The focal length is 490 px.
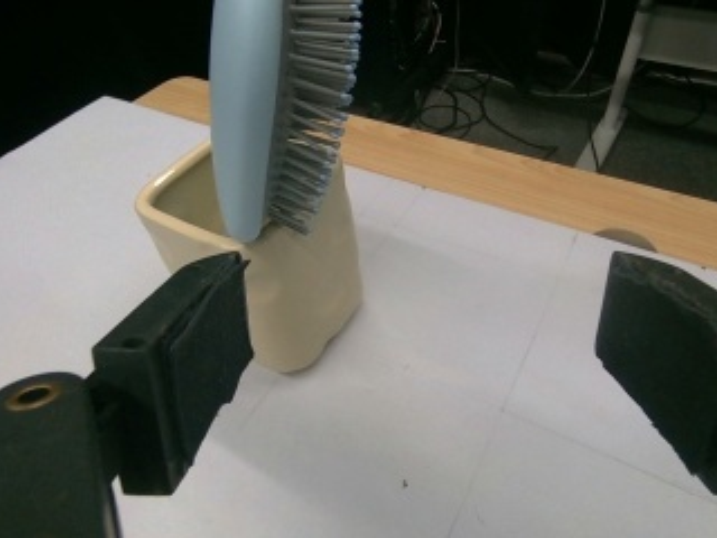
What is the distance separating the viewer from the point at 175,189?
251mm

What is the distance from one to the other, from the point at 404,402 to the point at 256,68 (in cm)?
18.9

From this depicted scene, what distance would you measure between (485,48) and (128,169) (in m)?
1.538

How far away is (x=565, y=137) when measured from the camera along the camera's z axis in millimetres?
1487

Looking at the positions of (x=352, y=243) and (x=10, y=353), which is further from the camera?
(x=10, y=353)

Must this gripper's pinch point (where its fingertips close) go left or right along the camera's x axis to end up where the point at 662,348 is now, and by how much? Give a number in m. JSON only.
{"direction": "right", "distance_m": 0.036}

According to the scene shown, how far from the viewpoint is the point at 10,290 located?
0.360 meters

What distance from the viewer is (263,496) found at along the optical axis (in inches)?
9.41

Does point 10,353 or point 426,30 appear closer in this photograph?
point 10,353

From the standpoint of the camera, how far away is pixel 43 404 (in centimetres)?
6.2

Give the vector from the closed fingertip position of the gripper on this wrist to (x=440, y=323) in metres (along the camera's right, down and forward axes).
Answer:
(0.035, 0.027, 0.182)

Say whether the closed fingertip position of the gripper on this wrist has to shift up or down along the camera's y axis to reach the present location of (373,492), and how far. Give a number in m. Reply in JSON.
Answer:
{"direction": "down", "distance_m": 0.101}

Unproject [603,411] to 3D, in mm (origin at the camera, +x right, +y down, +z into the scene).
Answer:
(127, 74, 244)

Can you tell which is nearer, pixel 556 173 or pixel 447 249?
pixel 447 249

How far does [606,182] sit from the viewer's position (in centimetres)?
39.3

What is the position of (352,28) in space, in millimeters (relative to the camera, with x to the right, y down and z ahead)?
(-1, -69, 139)

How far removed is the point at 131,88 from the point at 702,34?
1.519 meters

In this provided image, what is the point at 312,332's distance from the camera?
26.2 centimetres

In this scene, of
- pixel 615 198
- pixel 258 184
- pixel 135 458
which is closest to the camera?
pixel 135 458

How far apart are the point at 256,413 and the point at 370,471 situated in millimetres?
71

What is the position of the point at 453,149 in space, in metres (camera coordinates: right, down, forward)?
(0.089, -0.111, 0.449)

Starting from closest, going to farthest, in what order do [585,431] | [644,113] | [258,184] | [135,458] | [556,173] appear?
1. [135,458]
2. [258,184]
3. [585,431]
4. [556,173]
5. [644,113]

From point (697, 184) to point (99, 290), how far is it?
150.7 cm

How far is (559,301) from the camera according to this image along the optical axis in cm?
29.4

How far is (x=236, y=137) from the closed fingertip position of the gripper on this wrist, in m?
0.078

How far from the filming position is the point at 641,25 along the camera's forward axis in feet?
4.096

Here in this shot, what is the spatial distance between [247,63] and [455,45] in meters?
1.864
